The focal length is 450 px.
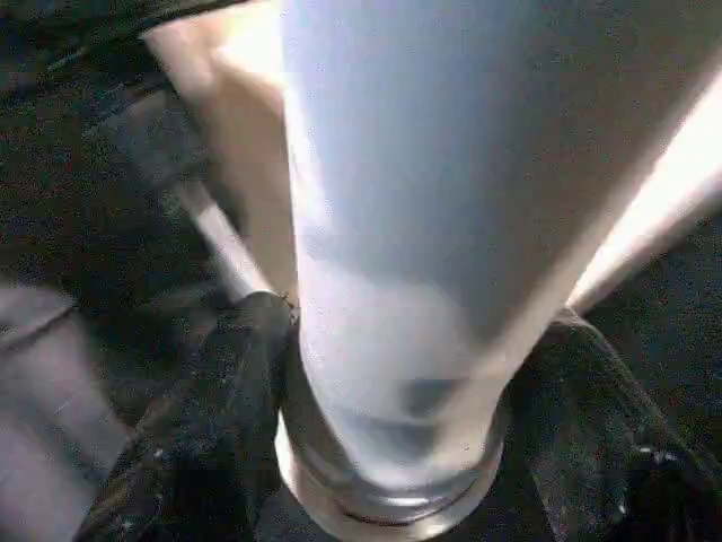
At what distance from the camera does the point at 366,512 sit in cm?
9.4

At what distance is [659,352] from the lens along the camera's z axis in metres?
0.199

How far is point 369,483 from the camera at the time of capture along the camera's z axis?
0.091 metres

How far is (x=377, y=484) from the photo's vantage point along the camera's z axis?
0.091 meters

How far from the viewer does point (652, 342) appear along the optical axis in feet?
0.661

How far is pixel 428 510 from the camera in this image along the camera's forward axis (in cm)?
9.5

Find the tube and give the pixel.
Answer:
[419, 227]

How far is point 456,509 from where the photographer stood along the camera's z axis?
95 millimetres
